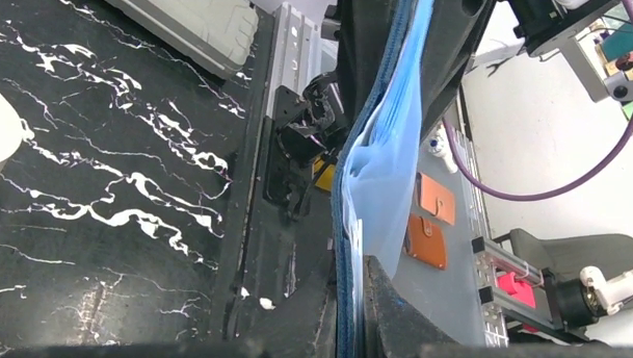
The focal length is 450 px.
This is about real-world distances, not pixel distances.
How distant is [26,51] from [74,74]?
1.63 inches

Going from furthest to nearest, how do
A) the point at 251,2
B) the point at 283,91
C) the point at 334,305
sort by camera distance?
1. the point at 251,2
2. the point at 283,91
3. the point at 334,305

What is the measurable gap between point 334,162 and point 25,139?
1.141 ft

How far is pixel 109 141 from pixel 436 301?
20.89 inches

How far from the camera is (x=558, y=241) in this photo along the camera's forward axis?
211.0 cm

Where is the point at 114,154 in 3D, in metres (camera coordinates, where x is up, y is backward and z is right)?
(0.023, -0.465, -0.198)

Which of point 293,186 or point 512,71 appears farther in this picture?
point 512,71

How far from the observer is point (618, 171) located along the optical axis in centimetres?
220.3

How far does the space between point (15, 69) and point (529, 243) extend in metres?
2.079

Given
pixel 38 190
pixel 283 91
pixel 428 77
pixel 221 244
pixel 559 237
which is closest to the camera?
pixel 428 77

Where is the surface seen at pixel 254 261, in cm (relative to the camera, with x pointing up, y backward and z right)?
(-9.5, -51.6, -7.0)

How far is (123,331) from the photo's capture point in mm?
394

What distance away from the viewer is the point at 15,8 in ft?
1.521

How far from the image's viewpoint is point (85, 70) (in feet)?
1.589

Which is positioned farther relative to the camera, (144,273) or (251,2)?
(251,2)

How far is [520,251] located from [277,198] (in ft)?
5.597

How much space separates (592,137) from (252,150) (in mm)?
2432

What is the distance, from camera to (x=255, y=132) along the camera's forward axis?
60.9cm

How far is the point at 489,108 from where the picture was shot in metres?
3.082

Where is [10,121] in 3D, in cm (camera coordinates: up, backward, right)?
(3.9, -33.1, -21.0)

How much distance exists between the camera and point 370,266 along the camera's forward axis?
11.9 centimetres

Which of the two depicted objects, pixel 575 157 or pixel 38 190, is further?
pixel 575 157

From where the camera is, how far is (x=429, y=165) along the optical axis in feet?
2.932
